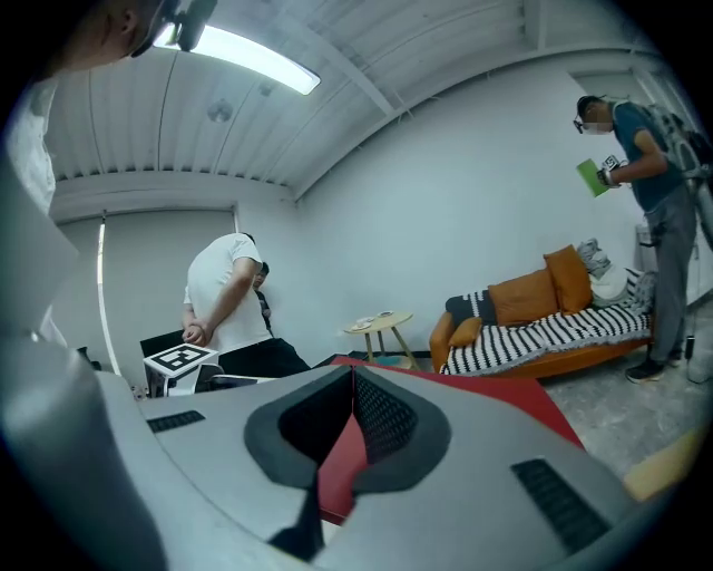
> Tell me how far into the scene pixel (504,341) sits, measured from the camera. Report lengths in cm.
Roughly 87.6cm.
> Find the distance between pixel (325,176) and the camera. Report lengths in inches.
Roughly 89.6in.
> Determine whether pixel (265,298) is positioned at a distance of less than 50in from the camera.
No.
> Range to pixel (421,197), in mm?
Roughly 1558mm.
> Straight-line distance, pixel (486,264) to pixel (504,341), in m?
Roughly 0.727m.
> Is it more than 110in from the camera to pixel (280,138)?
No.
